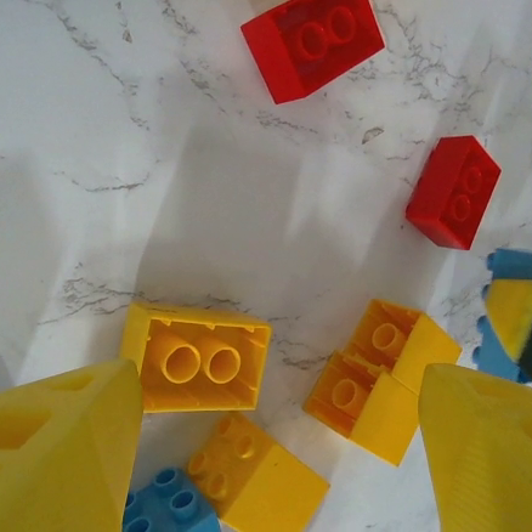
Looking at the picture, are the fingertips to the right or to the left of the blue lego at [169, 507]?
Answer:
Right
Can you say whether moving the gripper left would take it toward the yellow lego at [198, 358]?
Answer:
Yes
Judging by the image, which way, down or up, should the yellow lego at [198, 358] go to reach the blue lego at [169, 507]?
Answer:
Down
